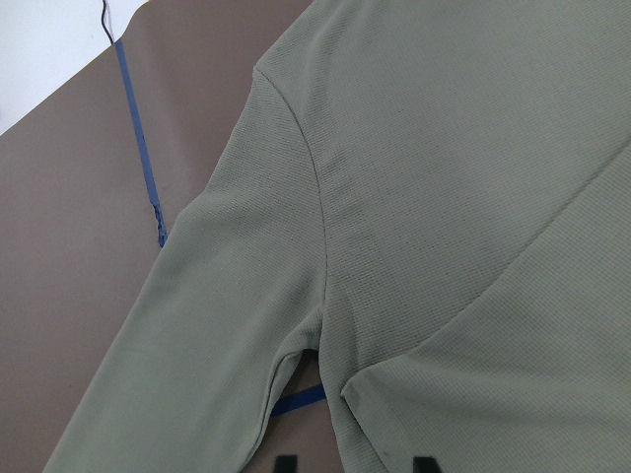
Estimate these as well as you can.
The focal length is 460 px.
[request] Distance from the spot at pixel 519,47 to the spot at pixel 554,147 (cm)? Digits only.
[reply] 7.2
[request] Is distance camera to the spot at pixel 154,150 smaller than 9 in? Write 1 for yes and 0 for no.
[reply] 0
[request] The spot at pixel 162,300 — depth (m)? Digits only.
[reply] 0.387
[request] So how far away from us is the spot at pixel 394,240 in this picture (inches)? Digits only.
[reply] 12.1
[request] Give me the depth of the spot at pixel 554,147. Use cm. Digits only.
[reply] 27.4
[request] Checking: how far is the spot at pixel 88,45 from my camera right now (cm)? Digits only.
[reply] 68.5
